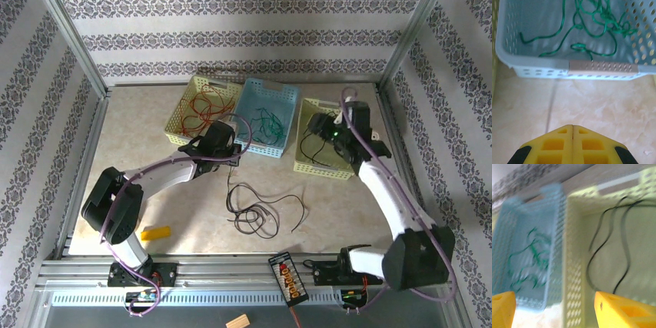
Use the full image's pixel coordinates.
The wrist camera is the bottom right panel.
gripper has to go left to reach the pale green basket at (x=573, y=266)? True or false? False.
Do you know how far the fingertips are from the blue basket at (x=556, y=266)? Answer in centimeters. 17.8
